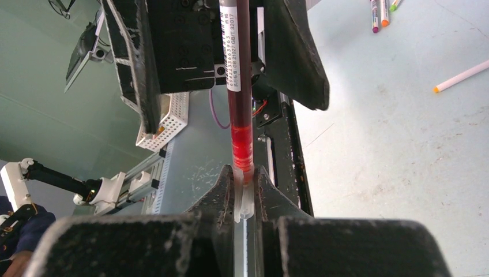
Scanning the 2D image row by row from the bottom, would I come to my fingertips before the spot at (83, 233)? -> no
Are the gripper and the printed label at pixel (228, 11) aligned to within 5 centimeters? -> no
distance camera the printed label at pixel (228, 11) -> about 8.0 centimeters
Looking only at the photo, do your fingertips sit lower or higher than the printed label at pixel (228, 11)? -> lower
